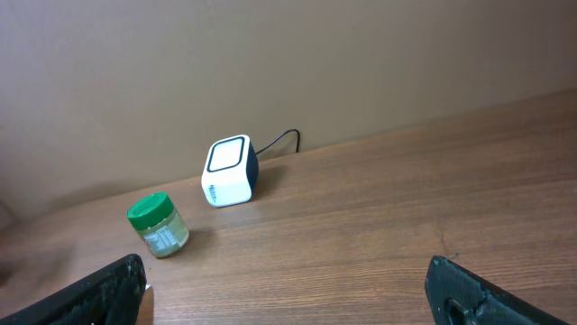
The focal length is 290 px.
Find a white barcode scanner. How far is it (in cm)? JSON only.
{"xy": [231, 166], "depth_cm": 52.3}
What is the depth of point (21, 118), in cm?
72.2
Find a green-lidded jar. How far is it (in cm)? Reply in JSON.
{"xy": [155, 219], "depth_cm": 42.8}
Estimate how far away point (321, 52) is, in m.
0.552
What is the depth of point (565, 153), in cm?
37.7
